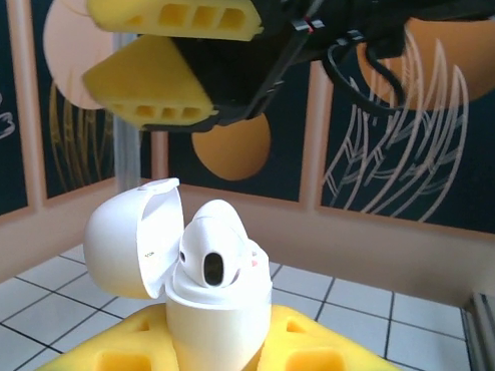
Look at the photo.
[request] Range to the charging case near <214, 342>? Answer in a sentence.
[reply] The charging case near <214, 342> has a depth from the camera of 7.0 centimetres.
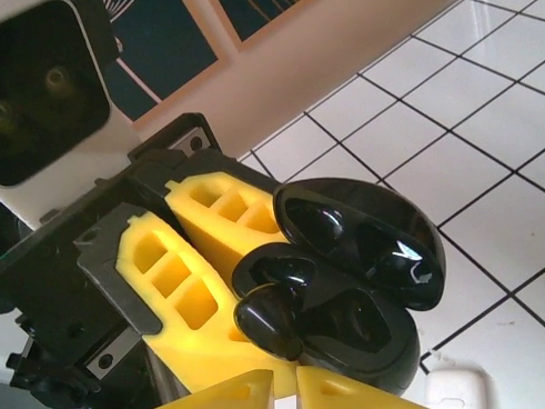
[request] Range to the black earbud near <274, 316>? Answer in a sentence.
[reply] The black earbud near <274, 316> has a depth from the camera of 8.7 centimetres.
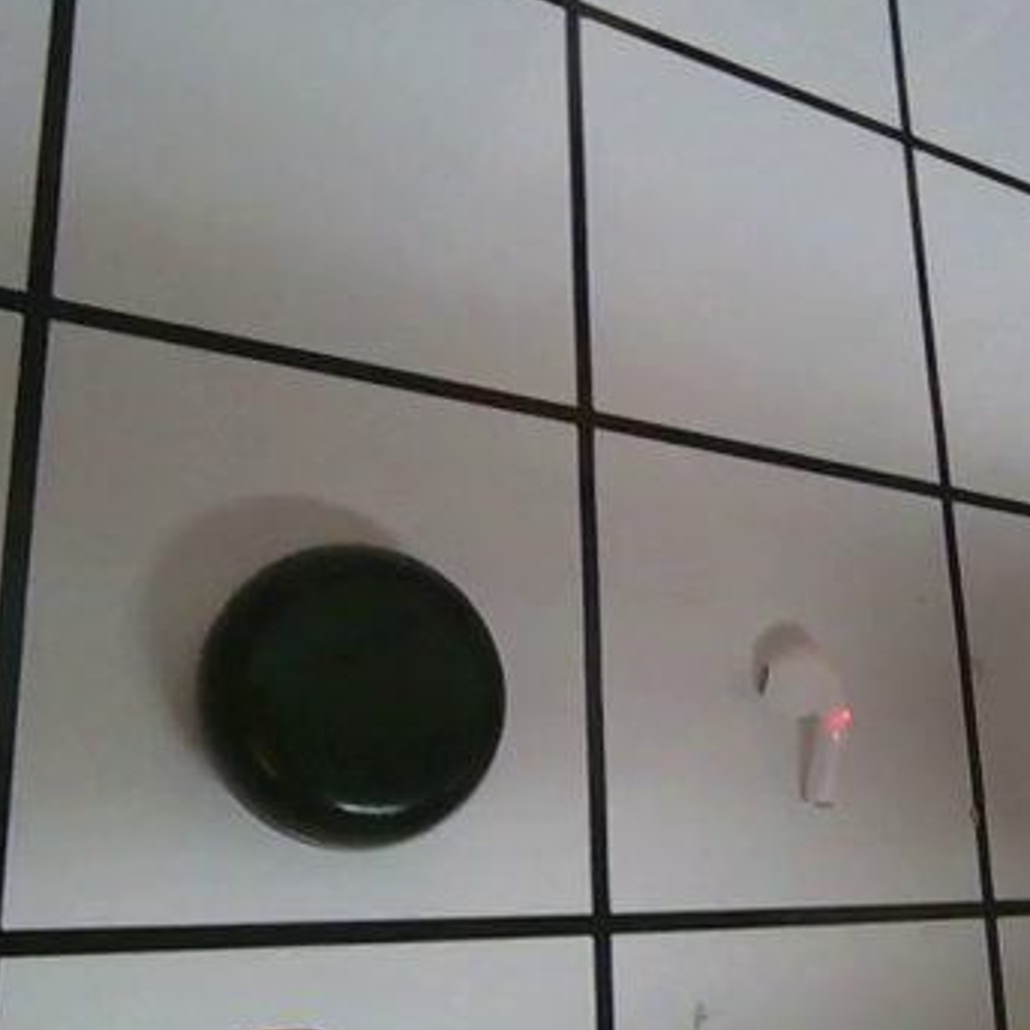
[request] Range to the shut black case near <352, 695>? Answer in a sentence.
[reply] The shut black case near <352, 695> has a depth from the camera of 18.3 centimetres.
